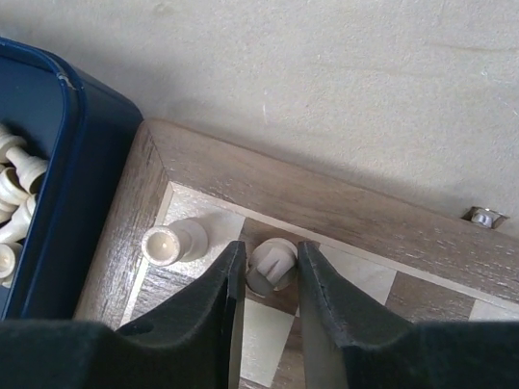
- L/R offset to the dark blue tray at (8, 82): 12.5 cm left
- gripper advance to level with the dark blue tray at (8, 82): 8.7 cm
